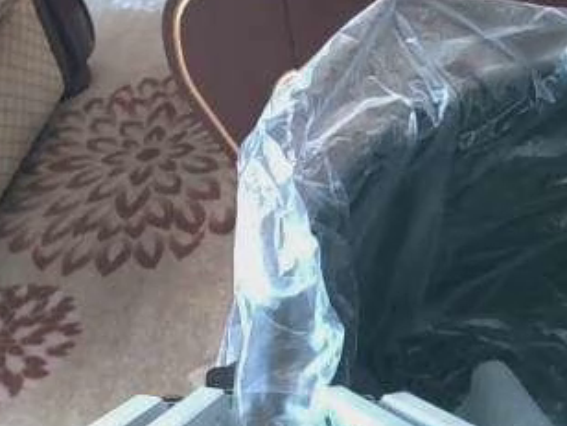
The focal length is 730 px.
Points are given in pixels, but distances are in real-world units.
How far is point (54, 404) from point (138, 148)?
551 mm

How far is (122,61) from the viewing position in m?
1.572

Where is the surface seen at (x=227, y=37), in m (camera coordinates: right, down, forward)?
(-0.053, -0.164, 0.680)

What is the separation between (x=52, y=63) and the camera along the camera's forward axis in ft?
4.450

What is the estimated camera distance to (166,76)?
1465 mm

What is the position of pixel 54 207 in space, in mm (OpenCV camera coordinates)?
(-378, -9, 1172)

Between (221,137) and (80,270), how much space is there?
39.6cm

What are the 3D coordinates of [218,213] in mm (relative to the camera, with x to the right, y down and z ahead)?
(-98, 0, 1081)

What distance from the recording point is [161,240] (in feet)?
3.466

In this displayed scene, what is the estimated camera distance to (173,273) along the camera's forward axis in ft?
3.254

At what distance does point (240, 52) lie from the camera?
0.689 meters

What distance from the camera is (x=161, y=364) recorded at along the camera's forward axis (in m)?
0.866

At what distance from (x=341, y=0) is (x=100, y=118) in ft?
2.762

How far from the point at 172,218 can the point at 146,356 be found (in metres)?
0.272

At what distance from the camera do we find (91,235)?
1095 mm

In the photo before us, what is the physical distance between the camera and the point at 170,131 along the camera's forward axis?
129.5 centimetres
